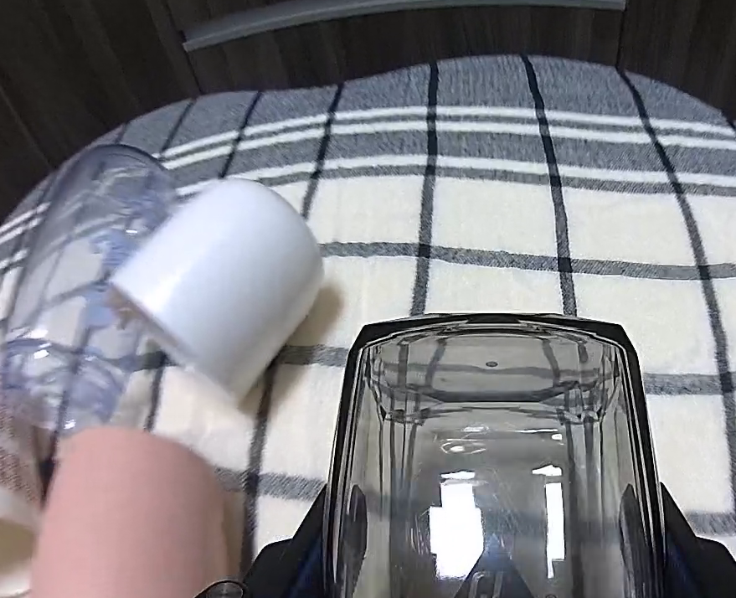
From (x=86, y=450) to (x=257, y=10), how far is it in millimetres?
637

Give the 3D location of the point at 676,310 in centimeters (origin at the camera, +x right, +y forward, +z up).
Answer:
(12.3, 18.1, -0.2)

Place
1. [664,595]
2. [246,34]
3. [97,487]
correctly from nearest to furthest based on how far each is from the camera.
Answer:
[664,595] → [97,487] → [246,34]

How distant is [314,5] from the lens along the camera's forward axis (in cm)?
59.5

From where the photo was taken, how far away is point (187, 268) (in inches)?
6.40

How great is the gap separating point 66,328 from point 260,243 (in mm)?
91

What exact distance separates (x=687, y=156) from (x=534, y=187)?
0.092m

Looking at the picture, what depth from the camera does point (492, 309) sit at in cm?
20.0

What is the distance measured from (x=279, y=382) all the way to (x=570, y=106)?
0.715 ft

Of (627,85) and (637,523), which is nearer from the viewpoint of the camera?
(637,523)

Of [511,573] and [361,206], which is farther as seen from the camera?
[361,206]

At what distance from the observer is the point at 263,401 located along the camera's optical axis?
0.200 metres

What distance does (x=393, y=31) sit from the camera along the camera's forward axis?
61.2 centimetres

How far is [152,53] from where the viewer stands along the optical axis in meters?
0.661

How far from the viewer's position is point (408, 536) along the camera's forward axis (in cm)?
8.4

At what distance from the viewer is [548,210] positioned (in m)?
0.225

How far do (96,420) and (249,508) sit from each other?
8.5cm

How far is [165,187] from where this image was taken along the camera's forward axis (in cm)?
23.7

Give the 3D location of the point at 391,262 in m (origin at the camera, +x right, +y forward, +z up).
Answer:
(0.010, 0.226, 0.016)

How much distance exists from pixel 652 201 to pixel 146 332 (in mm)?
238

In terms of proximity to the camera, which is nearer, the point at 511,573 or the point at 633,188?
the point at 511,573

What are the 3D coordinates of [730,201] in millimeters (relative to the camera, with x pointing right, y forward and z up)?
(175, 207, 55)

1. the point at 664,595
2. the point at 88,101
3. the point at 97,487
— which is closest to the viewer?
the point at 664,595
